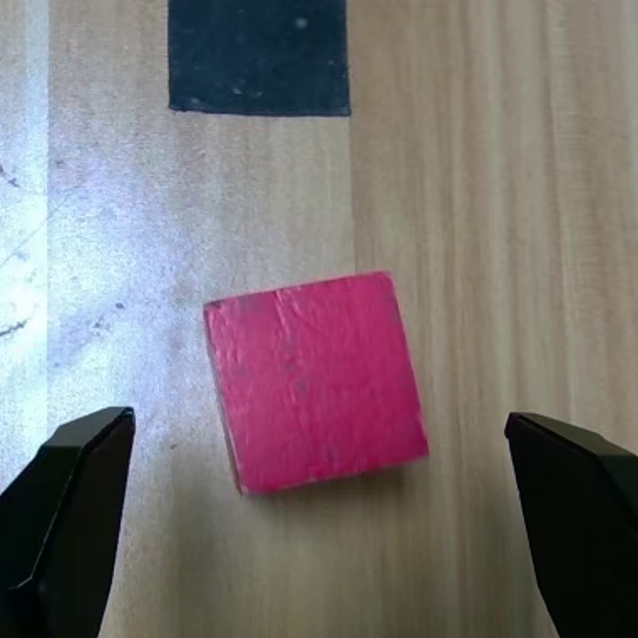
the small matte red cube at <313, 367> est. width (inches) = 1.6
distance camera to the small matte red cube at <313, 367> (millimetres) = 137
